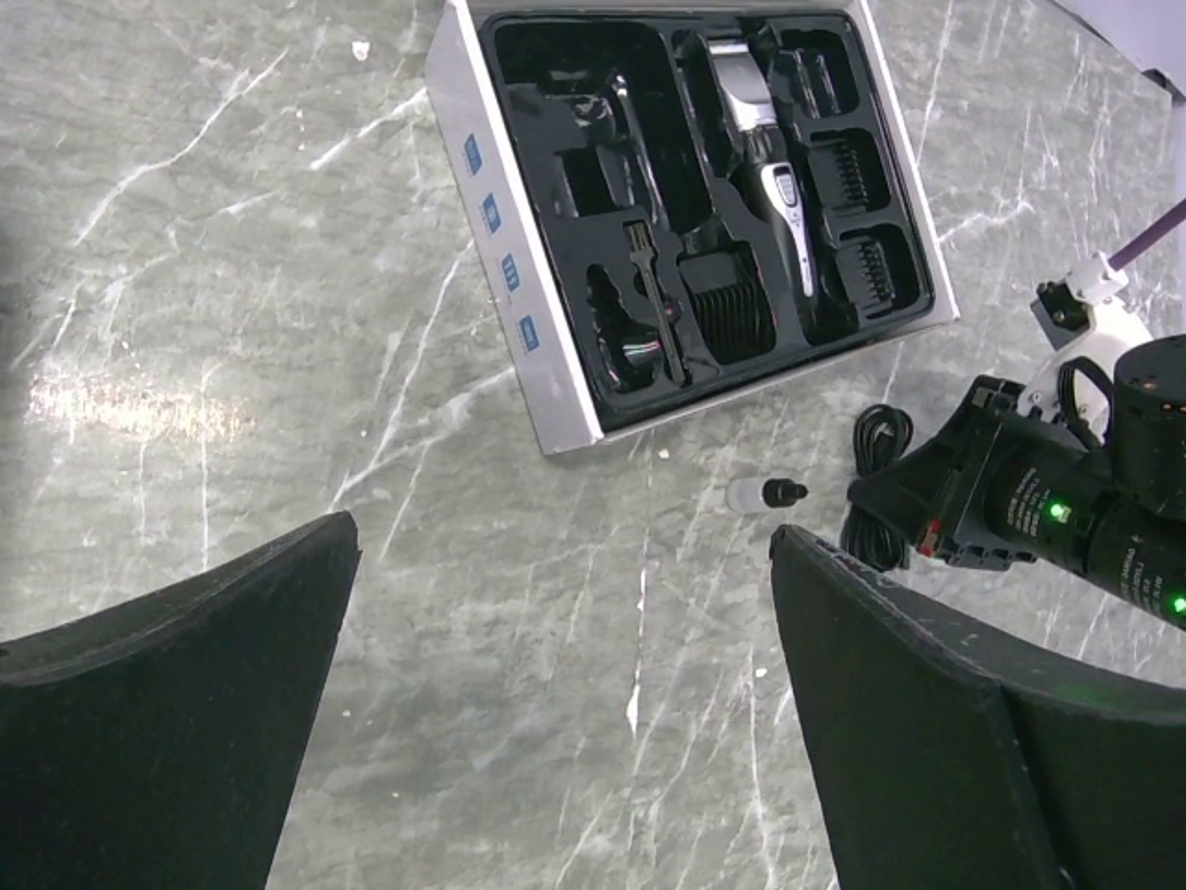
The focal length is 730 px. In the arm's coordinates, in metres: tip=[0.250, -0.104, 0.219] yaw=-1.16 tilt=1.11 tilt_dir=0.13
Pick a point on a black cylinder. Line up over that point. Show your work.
Black cylinder: at (1146, 444)
Spot straight below the gripper: (361, 548)
Gap right in the picture ≈ 0.246 m
Gap up in the picture ≈ 0.041 m
Picture right, in the arm's axes = (cos(yaw), sin(yaw)) = (cos(-1.16), sin(-1.16)) = (0.399, -0.917)
Picture up, in the arm's axes = (-sin(yaw), cos(yaw)) = (0.917, 0.399)
Move = gap right * picture right + gap up * picture up = 0.246 * (0.399, -0.917) + 0.041 * (0.917, 0.399) = (0.136, -0.209) m
New position = tip + move = (0.250, -0.104) + (0.136, -0.209) = (0.386, -0.313) m
Distance to move = sqrt(0.136^2 + (-0.209)^2) = 0.249 m
Lined up already (within 0.02 m)? 0.249 >= 0.02, so no
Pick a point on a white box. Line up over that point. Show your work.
White box: at (458, 82)
Spot straight below the gripper: (361, 548)
Gap right in the picture ≈ 0.021 m
Gap up in the picture ≈ 0.211 m
Picture right, in the arm's axes = (cos(yaw), sin(yaw)) = (cos(-1.16), sin(-1.16)) = (0.399, -0.917)
Picture up, in the arm's axes = (-sin(yaw), cos(yaw)) = (0.917, 0.399)
Move = gap right * picture right + gap up * picture up = 0.021 * (0.399, -0.917) + 0.211 * (0.917, 0.399) = (0.202, 0.065) m
New position = tip + move = (0.250, -0.104) + (0.202, 0.065) = (0.452, -0.039) m
Distance to move = sqrt(0.202^2 + 0.065^2) = 0.212 m
Lined up already (within 0.02 m)? 0.212 >= 0.02, so no
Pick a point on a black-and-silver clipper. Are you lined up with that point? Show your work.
Black-and-silver clipper: at (768, 184)
Spot straight below the gripper: (361, 548)
Gap right in the picture ≈ 0.195 m
Gap up in the picture ≈ 0.203 m
Picture right, in the arm's axes = (cos(yaw), sin(yaw)) = (cos(-1.16), sin(-1.16)) = (0.399, -0.917)
Picture up, in the arm's axes = (-sin(yaw), cos(yaw)) = (0.917, 0.399)
Move = gap right * picture right + gap up * picture up = 0.195 * (0.399, -0.917) + 0.203 * (0.917, 0.399) = (0.264, -0.098) m
New position = tip + move = (0.250, -0.104) + (0.264, -0.098) = (0.514, -0.202) m
Distance to move = sqrt(0.264^2 + (-0.098)^2) = 0.282 m
Lined up (within 0.02 m)? 0.282 >= 0.02, so no
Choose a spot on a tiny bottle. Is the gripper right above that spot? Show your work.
Tiny bottle: at (755, 492)
Spot straight below the gripper: (361, 548)
Gap right in the picture ≈ 0.224 m
Gap up in the picture ≈ 0.038 m
Picture right, in the arm's axes = (cos(yaw), sin(yaw)) = (cos(-1.16), sin(-1.16)) = (0.399, -0.917)
Picture up, in the arm's axes = (-sin(yaw), cos(yaw)) = (0.917, 0.399)
Move = gap right * picture right + gap up * picture up = 0.224 * (0.399, -0.917) + 0.038 * (0.917, 0.399) = (0.124, -0.190) m
New position = tip + move = (0.250, -0.104) + (0.124, -0.190) = (0.374, -0.294) m
Distance to move = sqrt(0.124^2 + (-0.190)^2) = 0.227 m
Lined up (within 0.02 m)? 0.227 >= 0.02, so no
